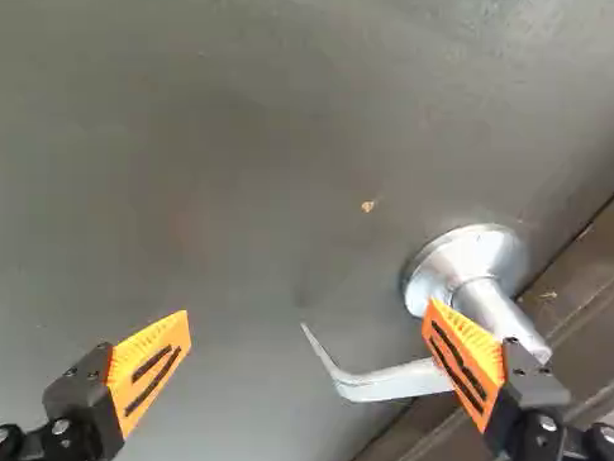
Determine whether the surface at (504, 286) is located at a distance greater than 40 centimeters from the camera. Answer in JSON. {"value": false}
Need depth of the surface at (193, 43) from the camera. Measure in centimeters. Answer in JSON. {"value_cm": 12.7}
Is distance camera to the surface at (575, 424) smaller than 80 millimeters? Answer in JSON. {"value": false}
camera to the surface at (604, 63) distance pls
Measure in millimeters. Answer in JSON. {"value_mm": 151}
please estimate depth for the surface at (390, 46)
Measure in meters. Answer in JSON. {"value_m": 0.137}
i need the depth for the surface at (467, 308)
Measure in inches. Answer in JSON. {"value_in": 7.4}
